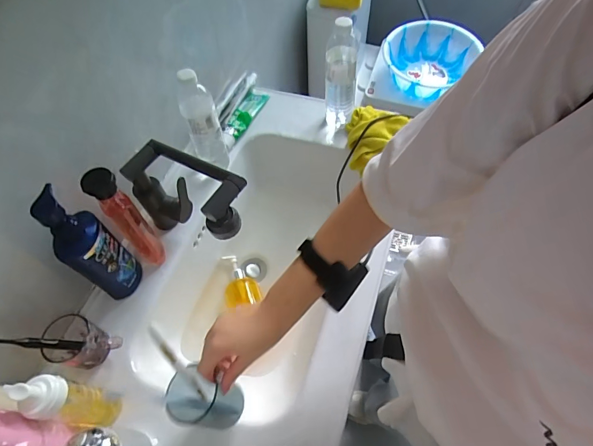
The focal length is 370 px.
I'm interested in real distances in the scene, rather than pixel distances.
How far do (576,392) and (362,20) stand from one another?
148.5cm

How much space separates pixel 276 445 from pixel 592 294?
1.514 feet

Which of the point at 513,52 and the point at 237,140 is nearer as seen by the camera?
the point at 513,52

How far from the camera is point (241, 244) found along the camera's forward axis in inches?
30.98

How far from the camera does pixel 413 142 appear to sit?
0.34 metres

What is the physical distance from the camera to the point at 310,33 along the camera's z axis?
3.812 ft

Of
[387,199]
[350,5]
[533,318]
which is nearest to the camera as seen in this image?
[533,318]

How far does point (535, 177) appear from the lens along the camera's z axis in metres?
0.23

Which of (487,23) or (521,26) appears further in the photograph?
(487,23)

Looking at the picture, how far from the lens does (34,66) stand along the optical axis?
0.53 metres

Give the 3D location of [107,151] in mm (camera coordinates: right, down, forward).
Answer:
(-341, -128, 671)

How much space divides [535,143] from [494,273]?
3.57 inches

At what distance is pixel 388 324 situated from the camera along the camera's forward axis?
19.79 inches

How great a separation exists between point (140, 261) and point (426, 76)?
53.46 inches

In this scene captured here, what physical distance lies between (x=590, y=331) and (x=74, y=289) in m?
0.68

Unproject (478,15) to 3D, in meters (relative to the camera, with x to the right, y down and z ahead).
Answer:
(0.691, -0.788, 1.417)

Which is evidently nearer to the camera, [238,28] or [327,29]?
[327,29]

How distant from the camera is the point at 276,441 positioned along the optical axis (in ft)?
1.72

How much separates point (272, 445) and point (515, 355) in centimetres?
39.5

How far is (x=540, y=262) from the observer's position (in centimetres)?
22.4

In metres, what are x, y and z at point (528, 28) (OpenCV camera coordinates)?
(0.145, -0.121, 0.232)

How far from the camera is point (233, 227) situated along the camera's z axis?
21.19 inches

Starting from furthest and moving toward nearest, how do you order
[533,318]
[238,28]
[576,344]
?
[238,28]
[533,318]
[576,344]
